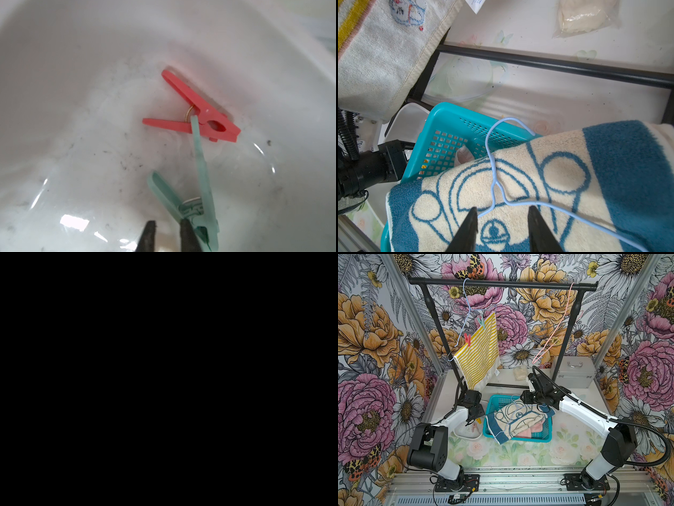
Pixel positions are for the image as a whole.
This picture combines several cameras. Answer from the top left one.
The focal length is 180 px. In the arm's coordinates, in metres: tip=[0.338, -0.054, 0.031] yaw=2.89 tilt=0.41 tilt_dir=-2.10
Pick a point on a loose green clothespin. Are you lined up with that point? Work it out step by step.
Loose green clothespin: at (206, 185)
Where the gripper would land: (166, 211)
Error right in the image ≈ 0.022 m
Error up in the image ≈ 0.019 m
Image right, in the arm's axes = (cos(yaw), sin(yaw)) = (cos(2.89), sin(2.89)) = (-0.969, 0.249)
Image up, in the arm's axes = (-sin(yaw), cos(yaw)) = (-0.249, -0.969)
Move = error right × image right + error up × image up = 0.022 × (-0.969, 0.249) + 0.019 × (-0.249, -0.969) = (-0.026, -0.013) m
New position = tip + move = (0.338, -0.054) + (-0.026, -0.013) = (0.312, -0.067) m
Length of the move = √((-0.026)² + (-0.013)²) = 0.029 m
Lined up (within 0.02 m)? 0.029 ≥ 0.02, so no
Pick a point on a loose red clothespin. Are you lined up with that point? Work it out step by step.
Loose red clothespin: at (208, 113)
Where the gripper would land: (166, 211)
Error right in the image ≈ 0.023 m
Error up in the image ≈ 0.059 m
Image right, in the arm's axes = (cos(yaw), sin(yaw)) = (cos(2.89), sin(2.89)) = (-0.969, 0.249)
Image up, in the arm's axes = (-sin(yaw), cos(yaw)) = (-0.249, -0.969)
Move = error right × image right + error up × image up = 0.023 × (-0.969, 0.249) + 0.059 × (-0.249, -0.969) = (-0.037, -0.051) m
New position = tip + move = (0.338, -0.054) + (-0.037, -0.051) = (0.301, -0.105) m
Length of the move = √((-0.037)² + (-0.051)²) = 0.063 m
Lined up (within 0.02 m)? 0.063 ≥ 0.02, so no
